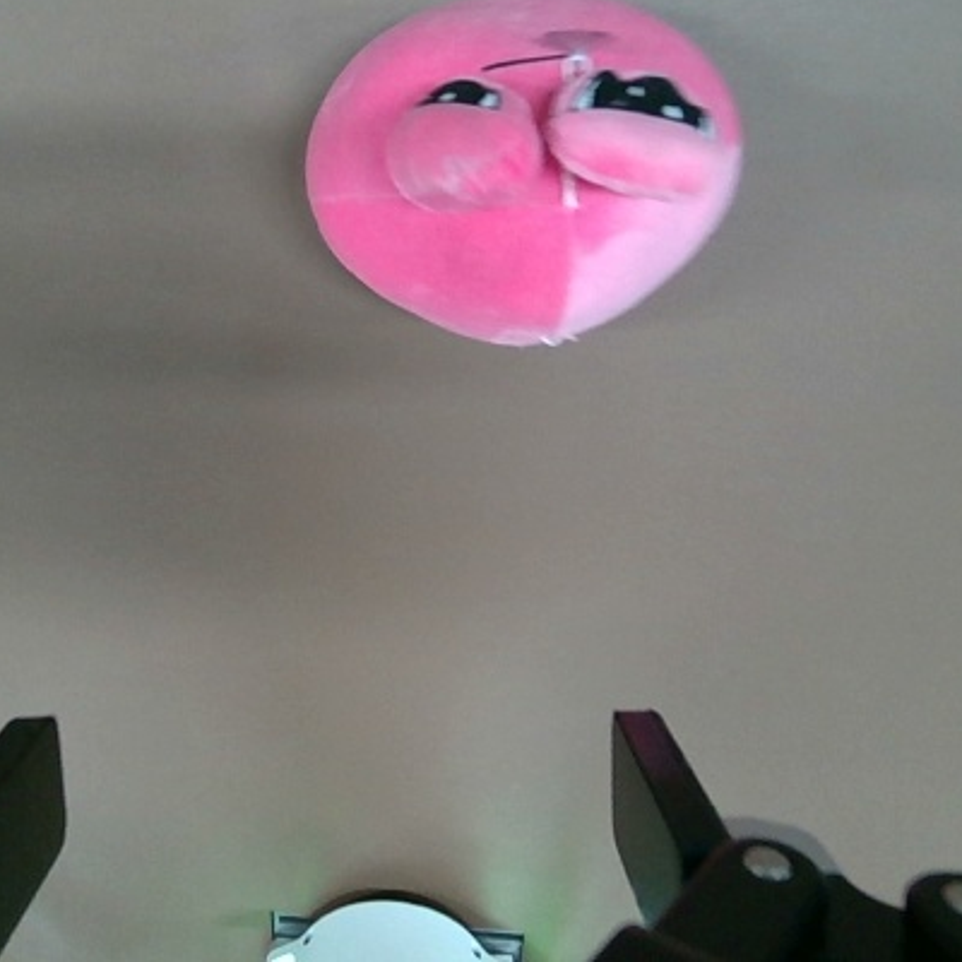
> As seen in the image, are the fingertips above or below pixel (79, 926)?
Above
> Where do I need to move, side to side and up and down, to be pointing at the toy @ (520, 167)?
Right: 2.0 in / up: 4.5 in
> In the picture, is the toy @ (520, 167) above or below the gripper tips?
Above
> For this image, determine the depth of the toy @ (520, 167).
12.1 in
